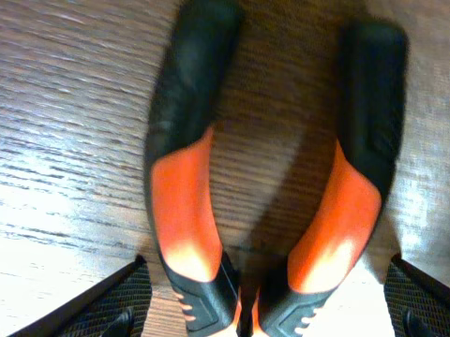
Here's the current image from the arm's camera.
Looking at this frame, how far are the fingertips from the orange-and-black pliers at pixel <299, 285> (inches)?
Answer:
0.9 in
